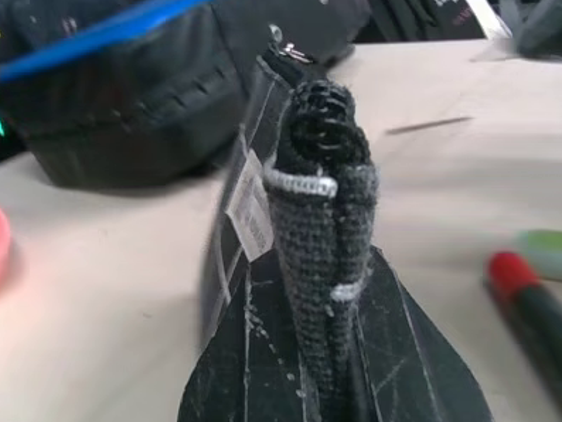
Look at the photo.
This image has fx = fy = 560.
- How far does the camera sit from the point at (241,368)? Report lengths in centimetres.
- Approximately 6.2 centimetres.
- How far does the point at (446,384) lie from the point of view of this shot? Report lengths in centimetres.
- Approximately 6.2 centimetres.
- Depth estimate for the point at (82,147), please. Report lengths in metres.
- Approximately 0.432 metres.
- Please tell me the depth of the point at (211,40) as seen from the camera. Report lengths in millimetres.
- Approximately 410 millimetres.
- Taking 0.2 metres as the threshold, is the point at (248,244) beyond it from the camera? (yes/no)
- No.
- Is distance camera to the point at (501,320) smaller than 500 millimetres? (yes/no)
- Yes.
